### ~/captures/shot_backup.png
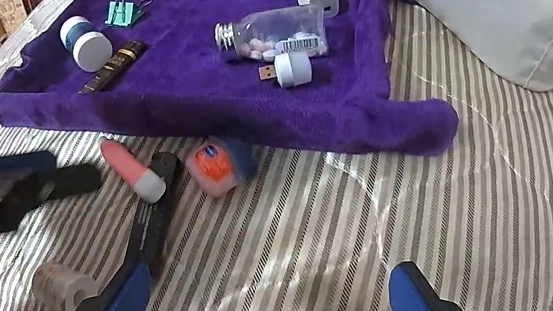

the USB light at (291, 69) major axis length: 0.037 metres
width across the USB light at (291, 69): 0.024 metres
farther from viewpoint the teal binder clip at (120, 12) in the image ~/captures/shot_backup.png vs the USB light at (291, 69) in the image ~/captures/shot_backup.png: The teal binder clip
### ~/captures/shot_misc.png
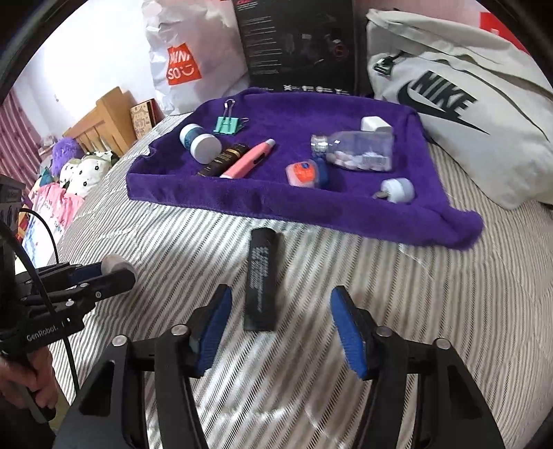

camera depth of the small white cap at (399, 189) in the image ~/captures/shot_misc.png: 0.151 metres
